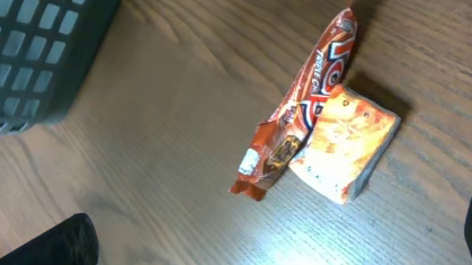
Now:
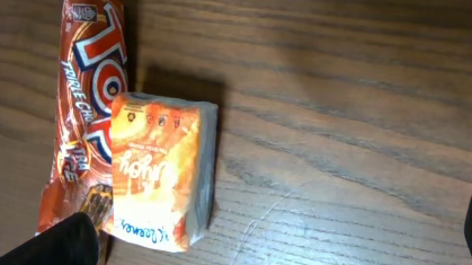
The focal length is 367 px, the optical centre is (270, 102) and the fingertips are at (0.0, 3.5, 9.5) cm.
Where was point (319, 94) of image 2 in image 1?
out of view
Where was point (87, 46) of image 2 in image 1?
[337, 47]
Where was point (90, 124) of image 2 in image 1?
[309, 95]
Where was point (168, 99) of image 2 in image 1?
[370, 101]
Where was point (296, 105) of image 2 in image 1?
[460, 142]
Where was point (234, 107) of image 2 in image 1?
[412, 125]
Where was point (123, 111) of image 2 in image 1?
[341, 96]
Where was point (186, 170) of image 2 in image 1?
[369, 153]
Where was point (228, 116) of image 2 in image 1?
[404, 129]
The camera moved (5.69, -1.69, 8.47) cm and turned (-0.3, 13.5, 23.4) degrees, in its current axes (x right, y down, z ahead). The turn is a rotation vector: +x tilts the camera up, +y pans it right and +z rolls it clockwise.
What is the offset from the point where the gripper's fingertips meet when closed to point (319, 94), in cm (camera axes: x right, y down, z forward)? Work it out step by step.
In image 1: out of view, so can't triangulate
Estimated depth ~ 18.5 cm
Right of the camera = (x - centre x) * depth / focal length = (319 - 270) * 18.5 / 367 = 2.5 cm
Down from the camera = (y - centre y) * depth / focal length = (94 - 102) * 18.5 / 367 = -0.4 cm
Offset = (right, down, depth) - fingertips = (2.5, -0.4, 18.5) - (0.0, 3.5, 9.5) = (2.5, -3.9, 9.0) cm
Between the fingers? no
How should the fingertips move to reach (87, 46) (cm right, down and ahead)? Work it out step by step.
In image 1: (337, 47)
Lens distortion: small
Without the rotation = (337, 47) rotated by (0.3, -13.5, -23.4) degrees = (225, 41)
Parallax in x = 225 - 87 = 138 px
Pixels from centre = 225 - 270 = -45 px
Depth = (focal length * move right - pixels from centre * move ahead) / parallax = (367 * 5.69 - (-45) * 8.47) / 138 = (2088.23 - (-381.15)) / 138 = 2469.38 / 138 = 17.9 cm
Right of the camera = (x - centre x) * depth / focal length = (87 - 270) * 17.9 / 367 = -8.9 cm
Down from the camera = (y - centre y) * depth / focal length = (46 - 102) * 17.9 / 367 = -2.7 cm
Offset = (right, down, depth) - fingertips = (-8.9, -2.7, 17.9) - (0.0, 3.5, 9.5) = (-8.9, -6.2, 8.4) cm
Between the fingers? no
